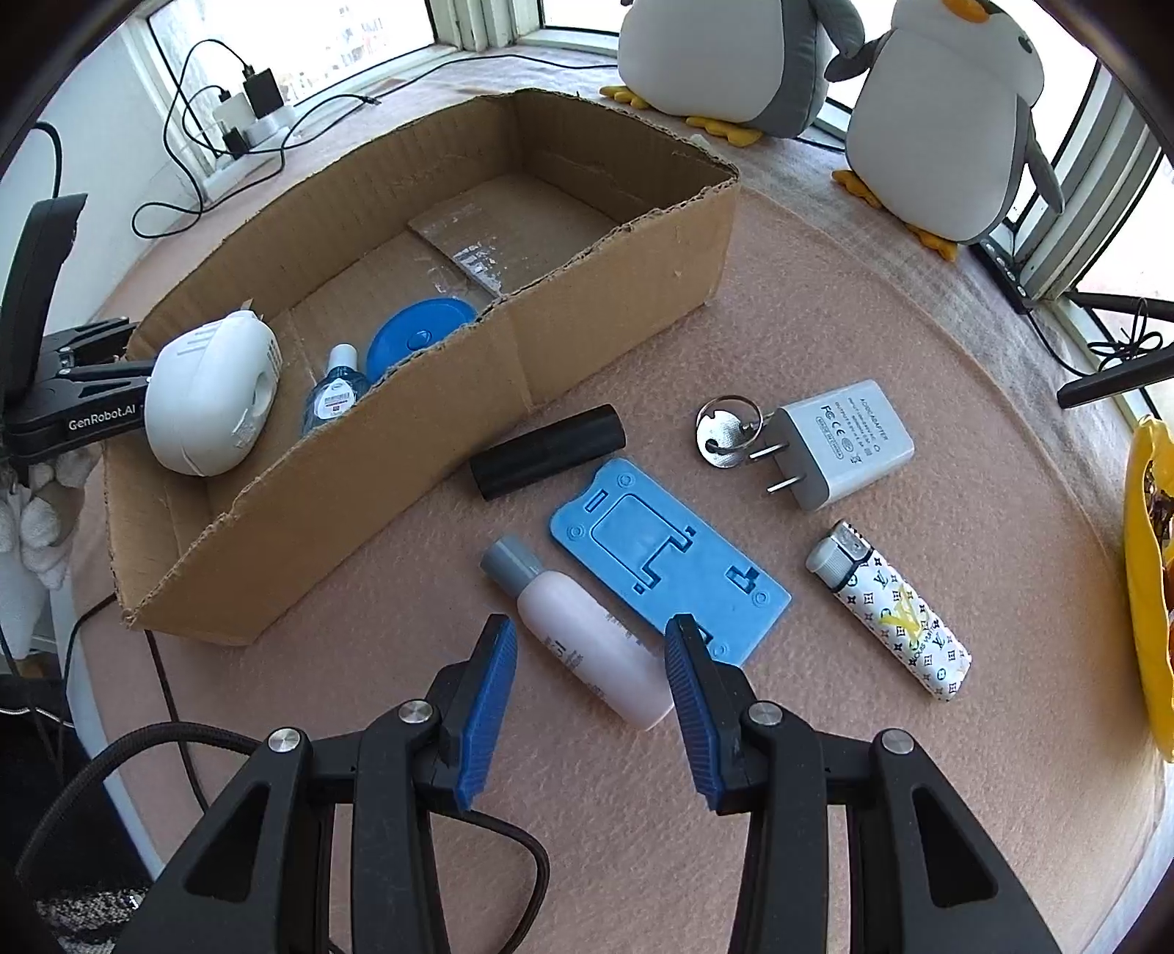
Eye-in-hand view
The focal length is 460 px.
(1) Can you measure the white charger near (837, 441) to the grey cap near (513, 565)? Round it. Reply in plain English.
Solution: Estimated: 11 cm.
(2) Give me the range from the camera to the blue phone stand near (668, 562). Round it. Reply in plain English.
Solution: About 14 cm.
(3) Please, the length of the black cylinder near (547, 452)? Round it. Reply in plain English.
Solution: Probably 5 cm.
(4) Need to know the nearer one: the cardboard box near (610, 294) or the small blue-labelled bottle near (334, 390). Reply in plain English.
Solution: I'd say the cardboard box.
